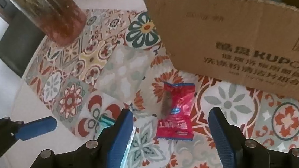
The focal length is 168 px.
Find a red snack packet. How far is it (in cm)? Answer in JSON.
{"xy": [176, 112], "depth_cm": 20.3}
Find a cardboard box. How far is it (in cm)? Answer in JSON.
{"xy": [262, 44], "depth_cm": 12.8}
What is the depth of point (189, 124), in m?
0.204
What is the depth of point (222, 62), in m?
0.185
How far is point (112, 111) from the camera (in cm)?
26.2
